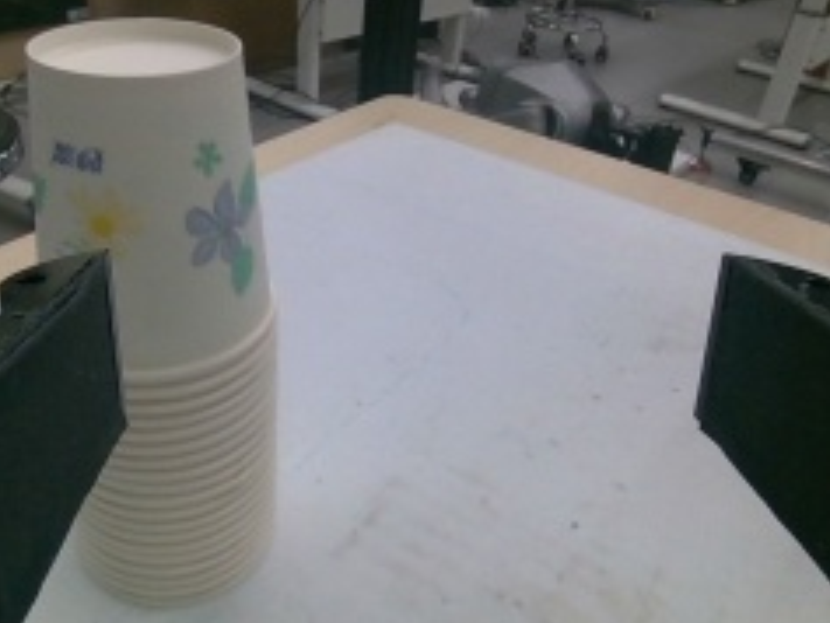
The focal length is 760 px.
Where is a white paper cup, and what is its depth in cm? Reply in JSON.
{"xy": [138, 110], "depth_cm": 17.4}
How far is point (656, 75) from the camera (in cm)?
297.1
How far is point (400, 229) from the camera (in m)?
0.491
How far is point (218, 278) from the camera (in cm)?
20.3
